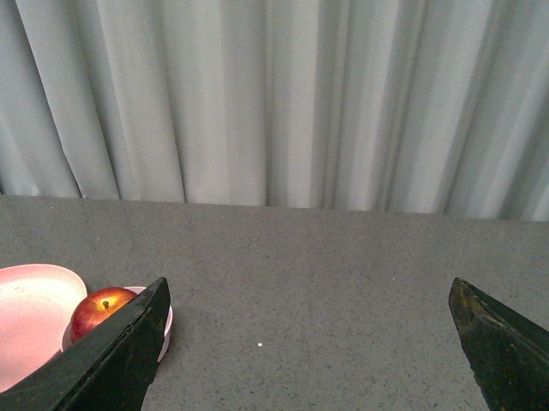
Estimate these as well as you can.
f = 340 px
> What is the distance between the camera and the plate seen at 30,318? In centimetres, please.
It's about 45.5 centimetres away.
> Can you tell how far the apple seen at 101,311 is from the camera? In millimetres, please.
About 347 millimetres.
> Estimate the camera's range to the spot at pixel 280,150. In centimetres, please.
Looks like 69.0 centimetres.
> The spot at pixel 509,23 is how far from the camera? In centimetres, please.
It's roughly 56.1 centimetres from the lens.
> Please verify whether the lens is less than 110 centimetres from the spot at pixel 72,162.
Yep.
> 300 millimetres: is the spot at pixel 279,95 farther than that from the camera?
Yep.
